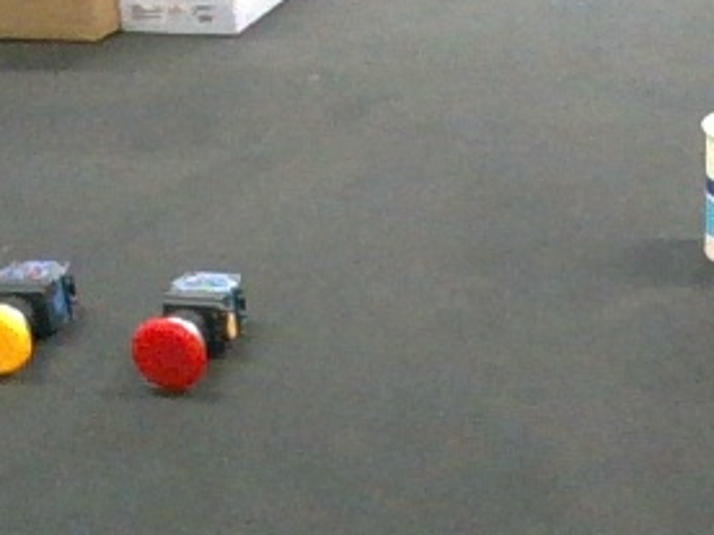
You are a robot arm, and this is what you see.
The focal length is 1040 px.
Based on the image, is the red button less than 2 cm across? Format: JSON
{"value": false}
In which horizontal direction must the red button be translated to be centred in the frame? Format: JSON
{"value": "right"}
